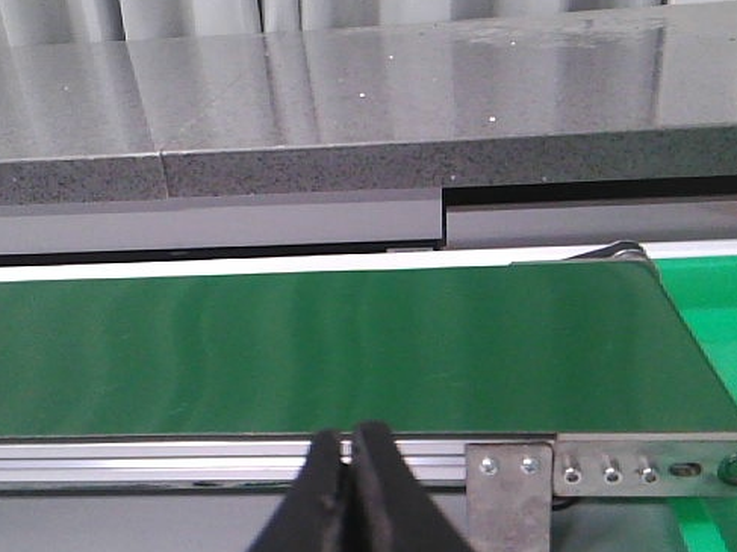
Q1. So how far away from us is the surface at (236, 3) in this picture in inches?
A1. 42.7 in

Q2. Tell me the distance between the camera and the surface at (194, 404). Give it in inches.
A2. 12.8 in

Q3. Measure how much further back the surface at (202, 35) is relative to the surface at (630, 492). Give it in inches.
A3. 33.0 in

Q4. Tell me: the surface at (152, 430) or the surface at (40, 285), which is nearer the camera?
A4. the surface at (152, 430)

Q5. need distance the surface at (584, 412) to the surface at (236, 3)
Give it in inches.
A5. 37.4 in

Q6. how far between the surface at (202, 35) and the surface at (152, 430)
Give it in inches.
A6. 36.7 in

